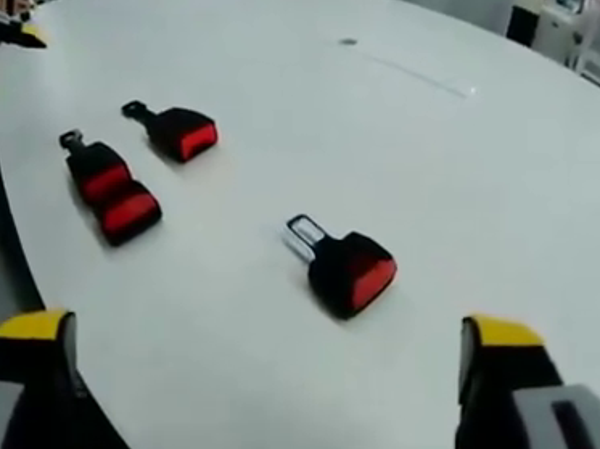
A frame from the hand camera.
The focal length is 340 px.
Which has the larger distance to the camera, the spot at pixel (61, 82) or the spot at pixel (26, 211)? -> spot at pixel (61, 82)
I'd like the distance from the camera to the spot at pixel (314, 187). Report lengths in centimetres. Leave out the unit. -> 30.9
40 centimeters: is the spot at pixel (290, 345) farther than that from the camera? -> no
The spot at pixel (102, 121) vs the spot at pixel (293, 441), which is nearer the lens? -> spot at pixel (293, 441)
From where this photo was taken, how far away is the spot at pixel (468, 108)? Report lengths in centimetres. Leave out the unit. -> 44.3
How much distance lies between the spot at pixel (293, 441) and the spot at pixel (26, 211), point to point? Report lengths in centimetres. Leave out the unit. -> 30.7
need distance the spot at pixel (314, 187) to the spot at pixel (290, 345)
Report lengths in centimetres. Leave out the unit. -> 14.9
